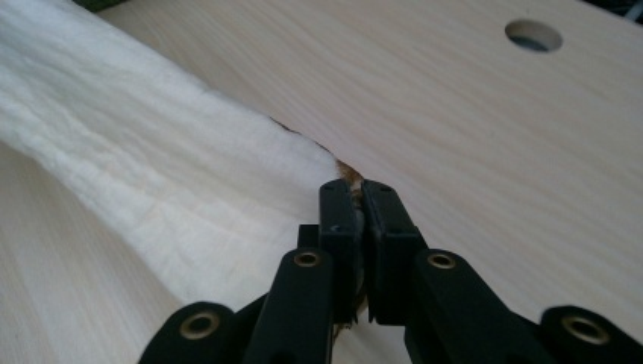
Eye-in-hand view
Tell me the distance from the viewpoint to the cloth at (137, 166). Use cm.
It's about 15.0 cm away.
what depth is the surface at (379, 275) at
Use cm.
I'd estimate 7.4 cm.
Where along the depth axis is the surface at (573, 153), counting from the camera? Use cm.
The surface at (573, 153) sits about 22.6 cm away.
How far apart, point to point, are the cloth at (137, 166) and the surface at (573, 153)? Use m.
Straight line: 0.270 m.
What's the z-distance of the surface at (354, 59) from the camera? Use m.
Somewhere near 0.277 m.
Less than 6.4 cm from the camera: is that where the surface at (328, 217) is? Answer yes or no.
no
